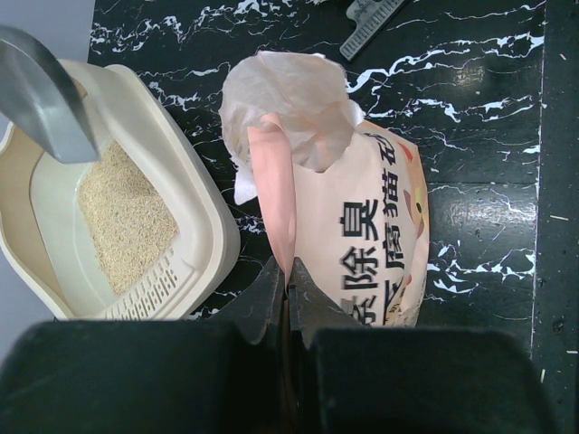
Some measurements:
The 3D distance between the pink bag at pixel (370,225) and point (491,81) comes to 25.7 cm.
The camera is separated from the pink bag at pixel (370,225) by 19.8 cm.
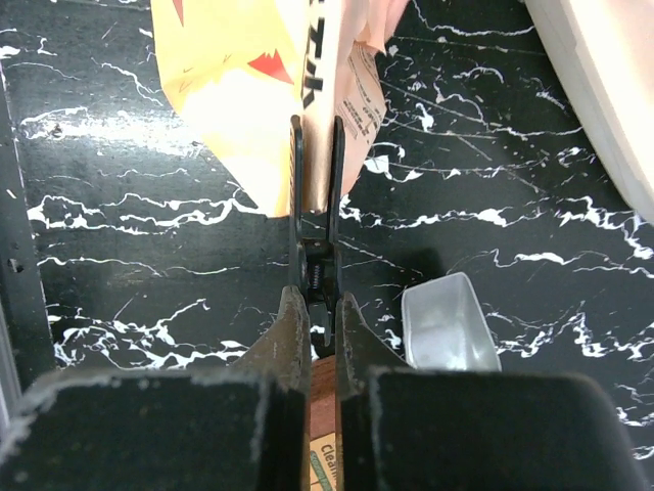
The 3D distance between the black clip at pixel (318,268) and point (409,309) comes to 20.7 cm.
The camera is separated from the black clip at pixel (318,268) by 13.7 cm.
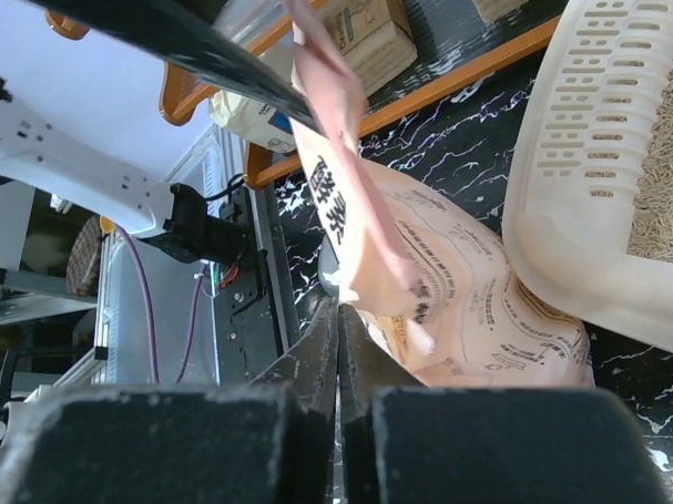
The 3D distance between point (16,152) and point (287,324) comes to 32.6 cm.
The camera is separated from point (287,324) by 54.3 cm.
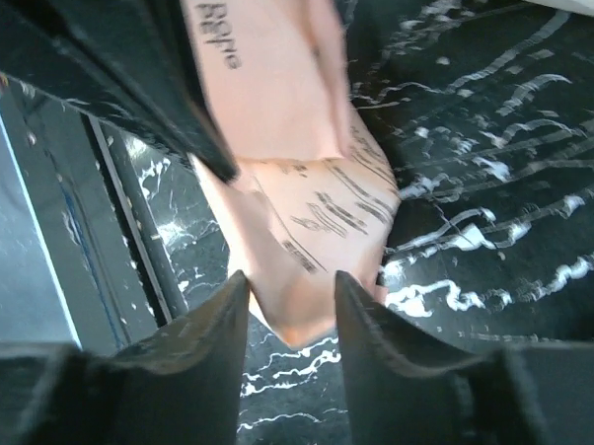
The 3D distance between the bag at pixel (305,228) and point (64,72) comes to 10.7 cm.
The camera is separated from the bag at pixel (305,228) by 17.6 cm.
